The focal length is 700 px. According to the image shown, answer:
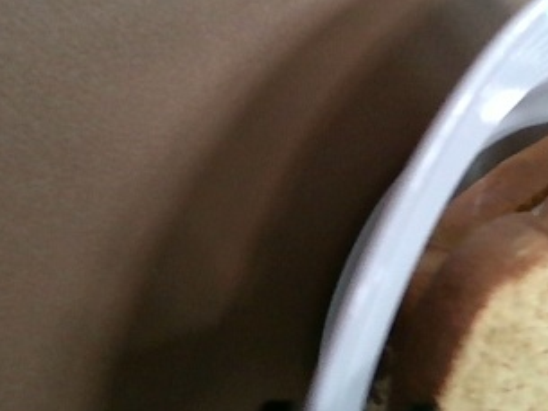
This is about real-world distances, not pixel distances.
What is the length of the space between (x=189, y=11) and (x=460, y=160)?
58 millimetres

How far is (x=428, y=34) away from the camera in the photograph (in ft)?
0.603

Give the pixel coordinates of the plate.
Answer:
(532, 70)

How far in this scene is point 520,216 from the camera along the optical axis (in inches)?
6.77

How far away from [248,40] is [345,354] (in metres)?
0.063

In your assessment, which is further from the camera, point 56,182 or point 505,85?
point 505,85

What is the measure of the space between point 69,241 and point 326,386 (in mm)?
51

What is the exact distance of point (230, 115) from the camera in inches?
5.61

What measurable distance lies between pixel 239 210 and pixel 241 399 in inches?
2.06

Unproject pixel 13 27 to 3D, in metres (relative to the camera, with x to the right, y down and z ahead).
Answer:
(-0.036, -0.025, 0.106)

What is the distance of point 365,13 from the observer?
16.2cm

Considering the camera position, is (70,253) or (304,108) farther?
(304,108)

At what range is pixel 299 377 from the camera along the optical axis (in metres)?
0.192

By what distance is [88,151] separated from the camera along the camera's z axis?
0.400ft

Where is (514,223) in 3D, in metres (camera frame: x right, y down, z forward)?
(0.060, 0.005, 0.168)

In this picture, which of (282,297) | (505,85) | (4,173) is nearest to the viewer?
(4,173)

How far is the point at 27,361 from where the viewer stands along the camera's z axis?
0.127 meters

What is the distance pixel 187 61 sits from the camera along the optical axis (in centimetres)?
13.0
